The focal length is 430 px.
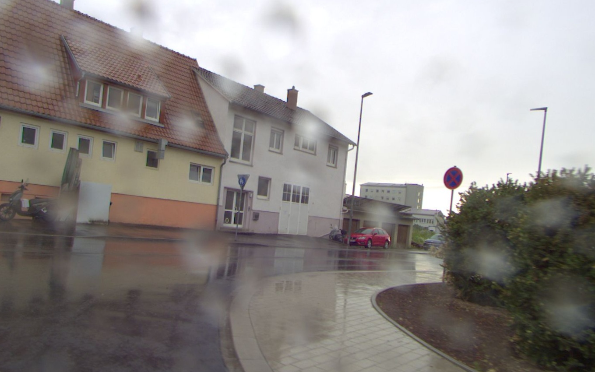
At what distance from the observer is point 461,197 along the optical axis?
9936 mm

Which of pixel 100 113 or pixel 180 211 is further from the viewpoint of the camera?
pixel 180 211

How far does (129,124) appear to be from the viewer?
757 inches

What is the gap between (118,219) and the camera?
741 inches

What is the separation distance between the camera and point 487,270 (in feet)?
28.1

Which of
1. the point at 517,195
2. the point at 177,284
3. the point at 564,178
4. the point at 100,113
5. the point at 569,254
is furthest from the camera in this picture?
the point at 177,284

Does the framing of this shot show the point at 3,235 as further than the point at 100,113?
No

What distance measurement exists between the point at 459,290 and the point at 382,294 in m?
2.03

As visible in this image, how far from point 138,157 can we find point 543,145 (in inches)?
767

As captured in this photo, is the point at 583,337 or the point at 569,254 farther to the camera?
the point at 569,254

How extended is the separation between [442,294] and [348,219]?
23.9 metres

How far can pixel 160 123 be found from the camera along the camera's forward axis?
20828 millimetres

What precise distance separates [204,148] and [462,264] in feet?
51.3

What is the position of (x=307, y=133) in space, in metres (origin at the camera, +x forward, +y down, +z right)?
(28.80, -3.28, 0.58)

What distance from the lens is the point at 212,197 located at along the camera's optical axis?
2280cm

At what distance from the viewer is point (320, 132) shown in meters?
28.9

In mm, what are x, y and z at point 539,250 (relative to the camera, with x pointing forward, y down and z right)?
(4999, 705, 2708)

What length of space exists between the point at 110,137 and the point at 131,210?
10.7 feet

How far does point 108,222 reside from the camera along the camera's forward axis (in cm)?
1719

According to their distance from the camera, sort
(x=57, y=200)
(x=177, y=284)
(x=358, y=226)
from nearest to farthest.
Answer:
(x=57, y=200) → (x=177, y=284) → (x=358, y=226)

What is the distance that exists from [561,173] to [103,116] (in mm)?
17432

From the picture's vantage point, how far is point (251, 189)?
2497cm

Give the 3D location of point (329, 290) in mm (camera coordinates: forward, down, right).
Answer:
(9008, 2120, 658)
